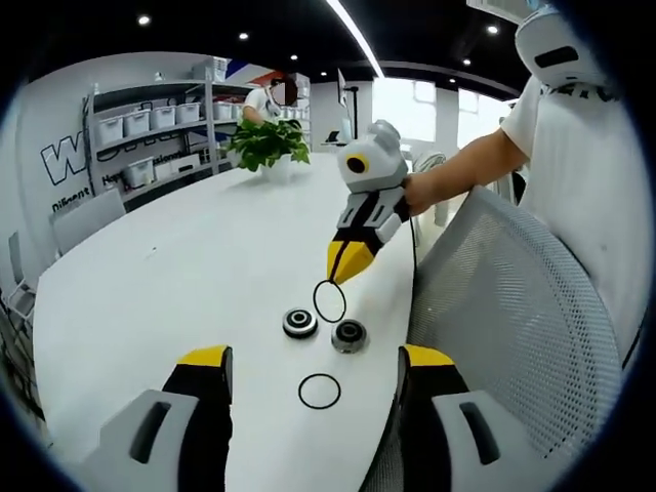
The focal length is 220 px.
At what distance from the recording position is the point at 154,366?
0.191 metres

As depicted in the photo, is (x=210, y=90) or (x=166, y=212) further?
(x=210, y=90)

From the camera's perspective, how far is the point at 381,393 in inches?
7.47

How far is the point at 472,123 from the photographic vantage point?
12.318 feet

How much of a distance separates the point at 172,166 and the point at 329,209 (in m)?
2.334

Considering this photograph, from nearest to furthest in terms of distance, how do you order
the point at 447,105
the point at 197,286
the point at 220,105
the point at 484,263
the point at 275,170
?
the point at 484,263 → the point at 197,286 → the point at 275,170 → the point at 220,105 → the point at 447,105

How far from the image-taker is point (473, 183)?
29.0cm

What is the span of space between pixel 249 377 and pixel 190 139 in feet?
10.035

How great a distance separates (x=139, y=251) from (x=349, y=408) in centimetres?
61.2

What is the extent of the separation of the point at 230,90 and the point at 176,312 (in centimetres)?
334.3

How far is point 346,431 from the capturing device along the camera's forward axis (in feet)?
0.509

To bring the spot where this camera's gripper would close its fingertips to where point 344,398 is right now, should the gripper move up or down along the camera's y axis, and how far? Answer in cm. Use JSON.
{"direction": "down", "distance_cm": 9.4}

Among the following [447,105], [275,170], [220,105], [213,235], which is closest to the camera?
[213,235]

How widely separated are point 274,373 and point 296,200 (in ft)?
1.901

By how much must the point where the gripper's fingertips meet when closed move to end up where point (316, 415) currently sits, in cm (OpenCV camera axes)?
(-1.2, 10.5, 5.5)

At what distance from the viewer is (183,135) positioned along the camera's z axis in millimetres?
2139

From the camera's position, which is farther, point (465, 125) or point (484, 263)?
point (465, 125)

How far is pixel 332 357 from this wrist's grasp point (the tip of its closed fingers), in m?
0.135

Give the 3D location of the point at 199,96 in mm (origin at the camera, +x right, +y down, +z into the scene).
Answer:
(-1683, -2071, 2003)

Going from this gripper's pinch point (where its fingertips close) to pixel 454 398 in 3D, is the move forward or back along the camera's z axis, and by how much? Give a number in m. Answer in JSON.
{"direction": "back", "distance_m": 0.061}

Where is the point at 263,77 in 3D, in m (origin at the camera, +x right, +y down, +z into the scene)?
(-1.186, -3.392, 3.121)

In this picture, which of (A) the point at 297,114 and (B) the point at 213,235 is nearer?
(B) the point at 213,235

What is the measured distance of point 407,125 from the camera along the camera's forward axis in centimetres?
438.4

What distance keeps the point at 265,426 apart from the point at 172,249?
0.465 metres

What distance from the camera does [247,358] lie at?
22.8 cm

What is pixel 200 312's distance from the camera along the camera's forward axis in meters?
0.286

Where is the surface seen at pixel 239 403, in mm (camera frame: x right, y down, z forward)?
(-90, 162, 176)
